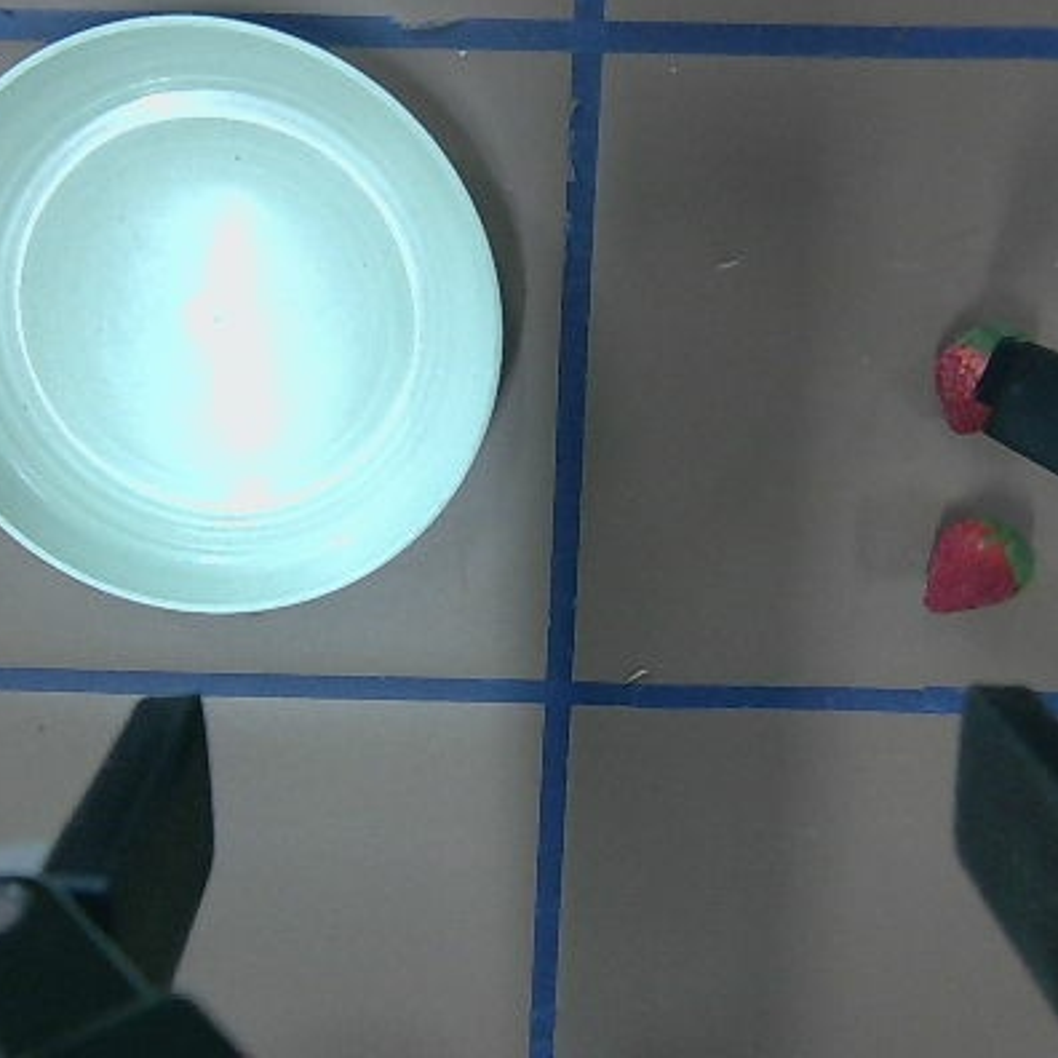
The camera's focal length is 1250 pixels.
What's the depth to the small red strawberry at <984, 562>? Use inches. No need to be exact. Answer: I'd say 17in.
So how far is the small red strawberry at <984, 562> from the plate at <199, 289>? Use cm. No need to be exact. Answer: About 29cm, straight-line.
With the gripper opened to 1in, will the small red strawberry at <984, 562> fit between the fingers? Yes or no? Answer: No.
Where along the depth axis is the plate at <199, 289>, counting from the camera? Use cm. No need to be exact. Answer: Estimated at 42cm.
